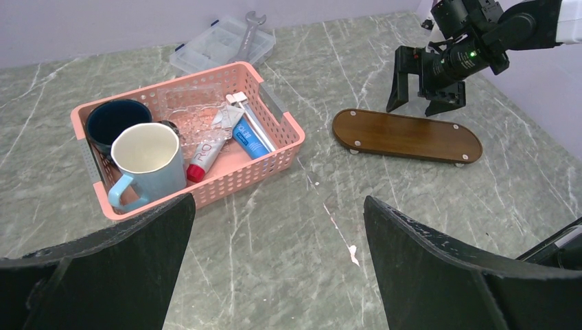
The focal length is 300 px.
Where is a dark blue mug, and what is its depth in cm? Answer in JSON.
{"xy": [117, 120], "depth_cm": 45.7}
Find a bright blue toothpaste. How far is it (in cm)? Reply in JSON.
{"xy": [250, 136], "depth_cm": 52.2}
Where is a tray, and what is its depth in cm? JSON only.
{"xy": [407, 136], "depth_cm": 58.2}
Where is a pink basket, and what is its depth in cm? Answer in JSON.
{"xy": [259, 166], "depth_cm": 45.7}
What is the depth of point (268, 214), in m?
0.478
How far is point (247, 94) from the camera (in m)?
0.573
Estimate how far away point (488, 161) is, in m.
0.612
